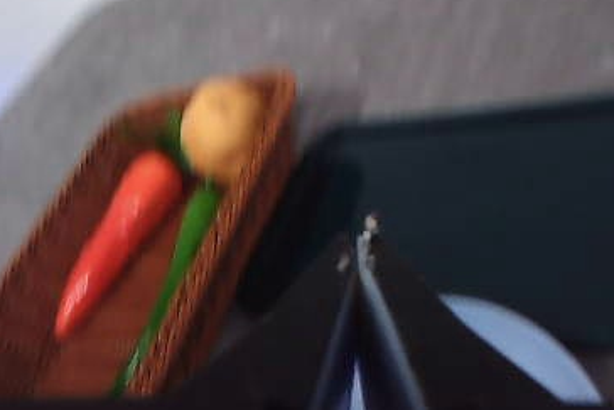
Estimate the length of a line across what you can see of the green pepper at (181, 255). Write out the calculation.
Real size ≈ 13.2 cm
Edges: (132, 376), (211, 184)
Apparent size = √((211 - 132)² + (376 - 184)²) = 208 px
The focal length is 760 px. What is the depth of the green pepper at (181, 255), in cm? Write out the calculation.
Depth = focal length · real size / apparent size = 760 · 13.2 / 208 = 48.2 cm
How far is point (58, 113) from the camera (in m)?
0.857
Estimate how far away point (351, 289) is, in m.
0.110
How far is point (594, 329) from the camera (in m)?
0.348
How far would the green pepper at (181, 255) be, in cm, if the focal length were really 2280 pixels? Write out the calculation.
Depth = focal length · real size / apparent size = 2280 · 13.2 / 208 = 144.7 cm
